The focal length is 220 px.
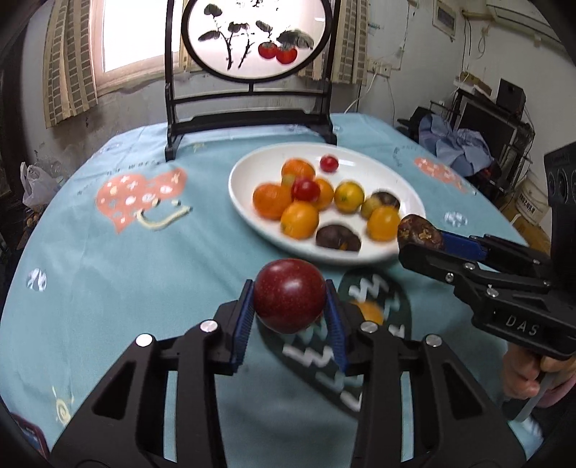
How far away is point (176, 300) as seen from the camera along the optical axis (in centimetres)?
16.8

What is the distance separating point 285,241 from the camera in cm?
18.4

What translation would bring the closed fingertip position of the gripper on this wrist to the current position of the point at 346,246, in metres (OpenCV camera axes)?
(0.051, -0.019, 0.057)

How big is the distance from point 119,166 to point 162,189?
0.555 ft

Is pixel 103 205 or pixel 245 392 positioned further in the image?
pixel 103 205

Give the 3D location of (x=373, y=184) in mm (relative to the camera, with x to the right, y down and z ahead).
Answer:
(137, -69, 331)

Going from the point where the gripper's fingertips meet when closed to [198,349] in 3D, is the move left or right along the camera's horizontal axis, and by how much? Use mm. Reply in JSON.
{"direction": "left", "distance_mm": 30}

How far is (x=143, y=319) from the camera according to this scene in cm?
14.8

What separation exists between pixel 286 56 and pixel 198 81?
692 mm

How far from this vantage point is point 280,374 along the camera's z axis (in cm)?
13.6

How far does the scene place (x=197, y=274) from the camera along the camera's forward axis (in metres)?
0.190

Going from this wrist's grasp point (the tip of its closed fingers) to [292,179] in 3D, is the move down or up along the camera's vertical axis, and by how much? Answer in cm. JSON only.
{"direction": "up", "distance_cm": 9.1}

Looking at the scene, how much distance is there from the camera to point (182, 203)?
0.262m

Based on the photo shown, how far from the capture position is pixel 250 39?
1.029ft

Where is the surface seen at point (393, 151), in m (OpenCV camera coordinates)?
(0.243, -0.177, 0.446)

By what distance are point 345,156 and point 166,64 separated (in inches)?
15.36

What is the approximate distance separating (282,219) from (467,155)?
3.636ft

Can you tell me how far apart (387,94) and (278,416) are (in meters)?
1.459

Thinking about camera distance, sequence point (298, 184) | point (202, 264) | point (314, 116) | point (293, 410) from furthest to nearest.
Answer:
point (314, 116) > point (298, 184) > point (202, 264) > point (293, 410)

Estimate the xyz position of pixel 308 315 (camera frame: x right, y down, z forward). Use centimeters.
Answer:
(0.9, 4.0, 9.6)

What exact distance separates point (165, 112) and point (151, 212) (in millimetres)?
887

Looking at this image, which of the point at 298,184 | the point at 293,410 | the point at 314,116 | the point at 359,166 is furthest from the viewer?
the point at 314,116

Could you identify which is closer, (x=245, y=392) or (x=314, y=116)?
(x=245, y=392)

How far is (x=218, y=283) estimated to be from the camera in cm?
18.6

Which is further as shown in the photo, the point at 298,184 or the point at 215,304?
the point at 298,184

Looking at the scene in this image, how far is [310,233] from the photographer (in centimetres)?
21.6

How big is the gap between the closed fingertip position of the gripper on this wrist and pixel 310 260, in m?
0.089
